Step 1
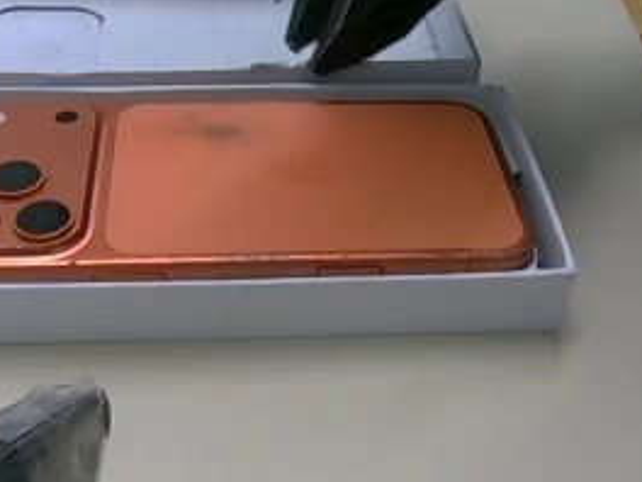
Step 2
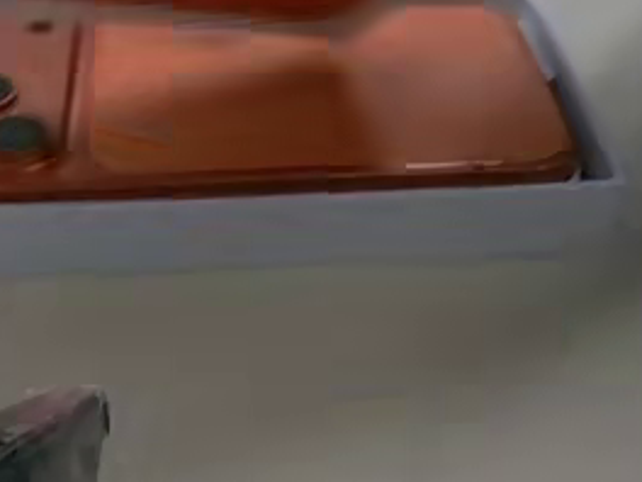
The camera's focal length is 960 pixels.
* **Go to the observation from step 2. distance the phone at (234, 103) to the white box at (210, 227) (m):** 0.033
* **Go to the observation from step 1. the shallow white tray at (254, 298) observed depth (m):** 0.234
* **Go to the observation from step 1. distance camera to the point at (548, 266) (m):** 0.255
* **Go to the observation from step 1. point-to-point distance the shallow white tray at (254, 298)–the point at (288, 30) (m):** 0.118
